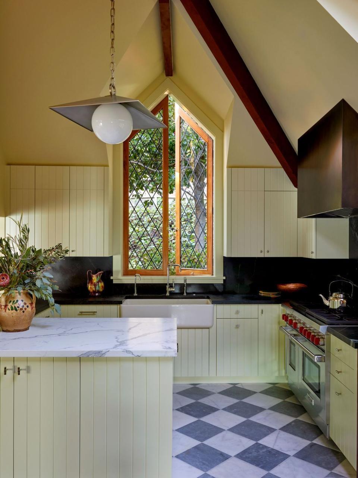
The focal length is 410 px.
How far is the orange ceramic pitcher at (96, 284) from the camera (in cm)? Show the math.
Endpoints: (98, 271), (98, 295)
Physical span ≈ 27.8 cm
Apparent span = 295 − 271 = 24 px
Depth = focal length × physical span / apparent span = 410 × 27.8 / 24 = 474.9 cm
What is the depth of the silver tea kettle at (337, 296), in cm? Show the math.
Endpoints: (350, 281), (327, 306)
Physical span ≈ 30.6 cm
Apparent span = √((350 − 327)² + (306 − 281)²) = 34 px
Depth = focal length × physical span / apparent span = 410 × 30.6 / 34 = 369.0 cm
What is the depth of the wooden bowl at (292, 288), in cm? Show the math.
Endpoints: (277, 289), (307, 286)
Physical span ≈ 33.2 cm
Apparent span = √((307 − 277)² + (289 − 286)²) = 30 px
Depth = focal length × physical span / apparent span = 410 × 33.2 / 30 = 453.7 cm
